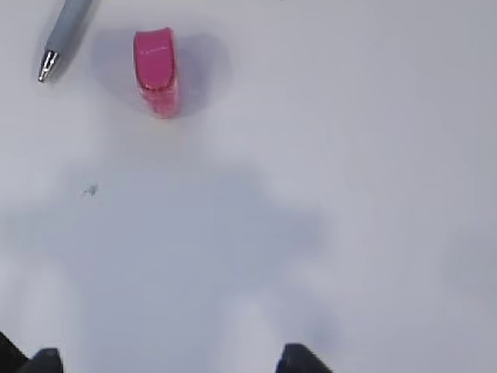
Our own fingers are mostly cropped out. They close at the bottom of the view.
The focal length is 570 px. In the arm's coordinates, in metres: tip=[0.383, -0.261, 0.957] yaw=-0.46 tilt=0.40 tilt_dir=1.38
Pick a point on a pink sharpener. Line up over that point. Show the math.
Pink sharpener: at (157, 70)
Spot straight below the gripper: (196, 279)
Gap right in the picture ≈ -0.016 m
Gap up in the picture ≈ 0.098 m
Picture right, in the arm's axes = (cos(yaw), sin(yaw)) = (cos(-0.46), sin(-0.46)) = (0.896, -0.444)
Picture up, in the arm's axes = (-sin(yaw), cos(yaw)) = (0.444, 0.896)
Move = gap right · picture right + gap up · picture up = -0.016 · (0.896, -0.444) + 0.098 · (0.444, 0.896) = (0.029, 0.095) m
Target = tip + move = (0.383, -0.261) + (0.029, 0.095) = (0.412, -0.166) m
Distance to move = √(0.029² + 0.095²) = 0.099 m
Lined up to begin with (within 0.02 m)? 0.099 ≥ 0.02, so no
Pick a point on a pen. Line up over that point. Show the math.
Pen: at (73, 19)
Spot straight below the gripper: (196, 279)
Gap right in the picture ≈ -0.063 m
Gap up in the picture ≈ 0.134 m
Picture right, in the arm's axes = (cos(yaw), sin(yaw)) = (cos(-0.46), sin(-0.46)) = (0.896, -0.444)
Picture up, in the arm's axes = (-sin(yaw), cos(yaw)) = (0.444, 0.896)
Move = gap right · picture right + gap up · picture up = -0.063 · (0.896, -0.444) + 0.134 · (0.444, 0.896) = (0.003, 0.148) m
Target = tip + move = (0.383, -0.261) + (0.003, 0.148) = (0.386, -0.113) m
Distance to move = √(0.003² + 0.148²) = 0.148 m
Lined up to begin with (within 0.02 m)? 0.148 ≥ 0.02, so no
